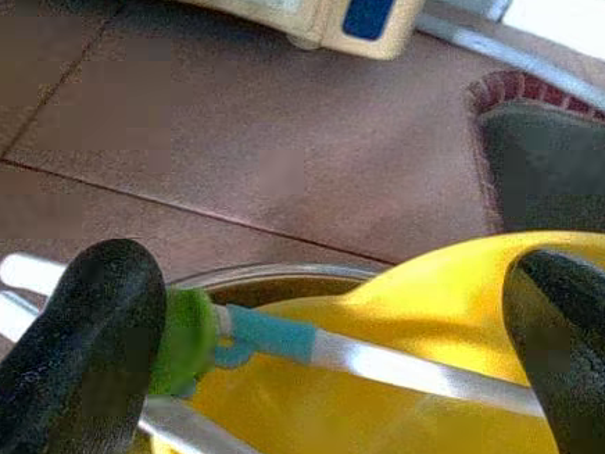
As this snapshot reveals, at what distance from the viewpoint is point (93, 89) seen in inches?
8.89

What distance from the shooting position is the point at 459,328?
12.0 centimetres

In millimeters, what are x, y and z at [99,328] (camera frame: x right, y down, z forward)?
(-26, 13, 71)

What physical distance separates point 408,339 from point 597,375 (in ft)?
0.17

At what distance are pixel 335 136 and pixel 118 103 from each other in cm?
9.1

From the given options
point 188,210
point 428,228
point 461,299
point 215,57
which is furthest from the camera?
point 215,57

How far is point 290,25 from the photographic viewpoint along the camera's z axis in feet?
0.82

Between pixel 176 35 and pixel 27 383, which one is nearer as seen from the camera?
pixel 27 383

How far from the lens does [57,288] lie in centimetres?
8.2

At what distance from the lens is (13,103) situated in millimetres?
208

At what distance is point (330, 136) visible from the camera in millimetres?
250

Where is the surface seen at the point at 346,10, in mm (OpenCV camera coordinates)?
(19, -93, 246)

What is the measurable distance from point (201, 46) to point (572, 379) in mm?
233

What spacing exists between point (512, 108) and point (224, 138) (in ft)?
0.67

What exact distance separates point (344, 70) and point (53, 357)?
9.89 inches

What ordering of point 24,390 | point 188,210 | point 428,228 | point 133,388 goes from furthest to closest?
point 428,228 > point 188,210 > point 133,388 > point 24,390

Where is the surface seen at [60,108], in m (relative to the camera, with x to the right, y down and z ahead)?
(-0.090, -0.044, 0.213)

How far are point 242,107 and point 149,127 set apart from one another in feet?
0.14

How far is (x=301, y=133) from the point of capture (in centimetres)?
24.5

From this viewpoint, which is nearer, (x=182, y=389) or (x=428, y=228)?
(x=182, y=389)

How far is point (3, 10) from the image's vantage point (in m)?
0.24

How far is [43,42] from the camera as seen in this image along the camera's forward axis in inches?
9.33
